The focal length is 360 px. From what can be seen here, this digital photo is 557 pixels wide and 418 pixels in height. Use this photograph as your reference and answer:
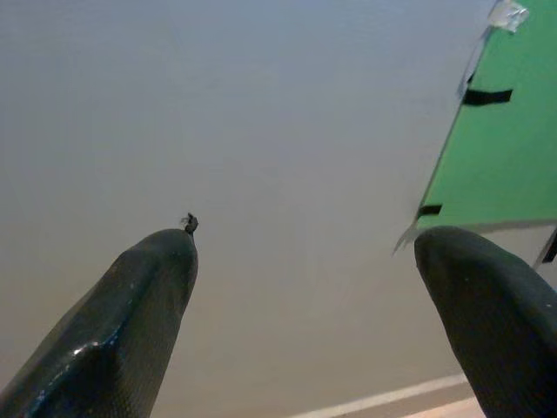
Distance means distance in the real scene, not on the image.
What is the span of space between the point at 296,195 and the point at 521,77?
294mm

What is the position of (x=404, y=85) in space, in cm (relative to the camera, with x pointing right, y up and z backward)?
(13.0, 13.0, -37.5)

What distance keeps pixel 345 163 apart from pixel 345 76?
9.9 cm

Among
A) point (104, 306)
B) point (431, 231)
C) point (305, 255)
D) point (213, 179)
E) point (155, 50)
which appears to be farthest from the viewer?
point (305, 255)

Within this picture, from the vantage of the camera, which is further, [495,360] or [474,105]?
[474,105]

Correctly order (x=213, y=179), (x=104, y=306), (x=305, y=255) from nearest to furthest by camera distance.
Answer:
(x=104, y=306) → (x=213, y=179) → (x=305, y=255)

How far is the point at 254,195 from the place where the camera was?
1.302 feet

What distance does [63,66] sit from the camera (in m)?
0.279

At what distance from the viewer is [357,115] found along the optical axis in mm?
379

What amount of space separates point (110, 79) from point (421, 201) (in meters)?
0.388

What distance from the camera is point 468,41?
1.199ft

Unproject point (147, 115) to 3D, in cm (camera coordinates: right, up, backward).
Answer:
(-12.0, 8.4, -31.8)

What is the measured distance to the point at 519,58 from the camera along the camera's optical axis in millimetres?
393

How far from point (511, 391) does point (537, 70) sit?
46.9cm

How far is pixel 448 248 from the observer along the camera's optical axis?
0.086 m

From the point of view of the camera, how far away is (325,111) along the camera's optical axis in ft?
1.200

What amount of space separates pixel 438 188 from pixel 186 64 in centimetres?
34.7

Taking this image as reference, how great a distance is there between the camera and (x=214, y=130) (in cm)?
34.3

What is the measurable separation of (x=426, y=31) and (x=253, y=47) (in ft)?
0.575

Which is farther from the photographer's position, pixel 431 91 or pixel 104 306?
pixel 431 91

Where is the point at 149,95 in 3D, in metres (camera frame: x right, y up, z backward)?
(-0.115, 0.099, -0.309)

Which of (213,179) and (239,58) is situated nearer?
(239,58)

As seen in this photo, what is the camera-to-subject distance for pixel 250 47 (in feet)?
1.021
